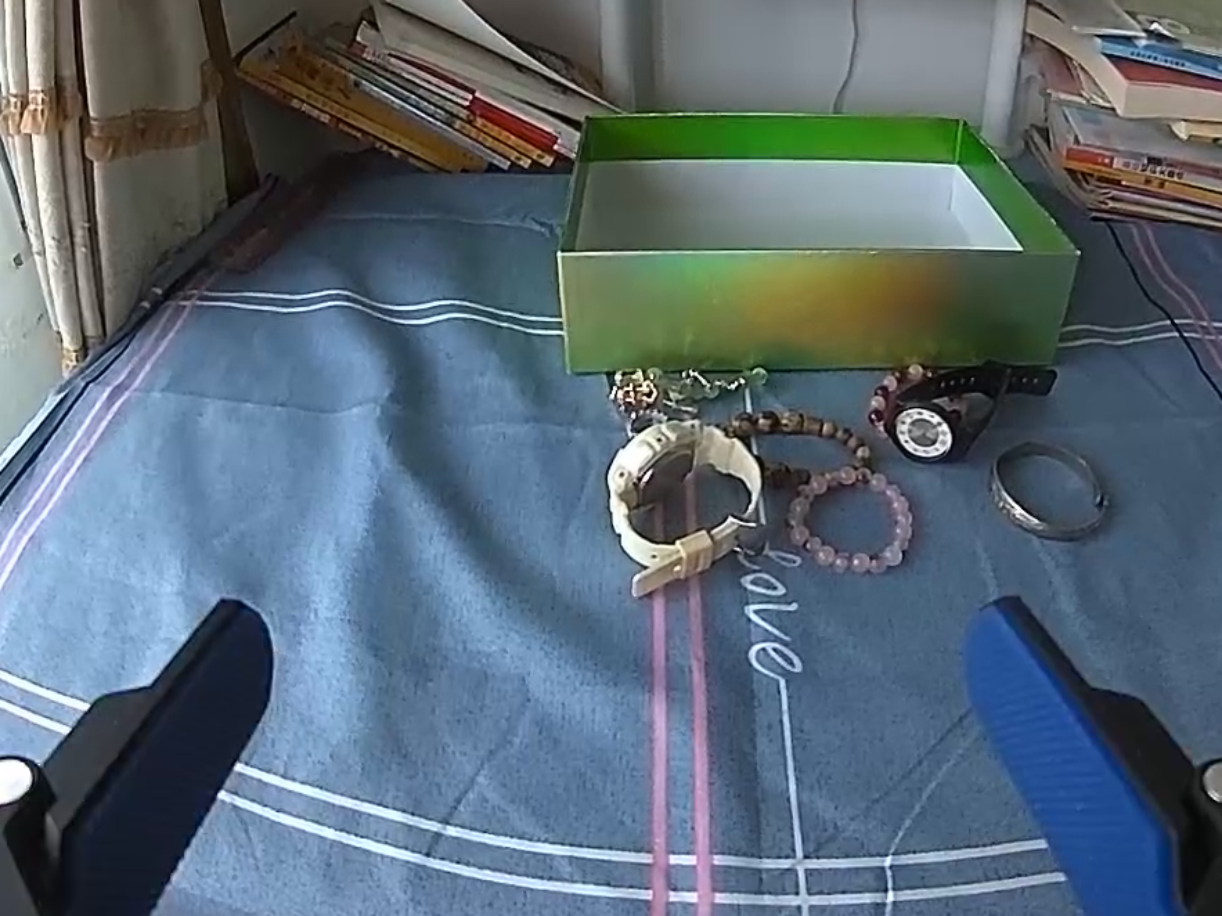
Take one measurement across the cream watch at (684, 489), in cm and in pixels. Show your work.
Physical span: about 6.3 cm
Endpoints: (664, 422), (708, 569)
Span in pixels = sqrt((708 - 664)^2 + (569 - 422)^2) = 153 px
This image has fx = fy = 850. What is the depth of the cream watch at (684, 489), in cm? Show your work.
Depth = focal length * physical span / span in pixels = 850 * 6.3 / 153 = 35.0 cm
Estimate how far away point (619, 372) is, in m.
0.427
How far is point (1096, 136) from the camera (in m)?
0.529
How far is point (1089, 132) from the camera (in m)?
0.532
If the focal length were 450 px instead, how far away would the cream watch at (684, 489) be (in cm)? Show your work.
Depth = focal length * physical span / span in pixels = 450 * 6.3 / 153 = 18.5 cm
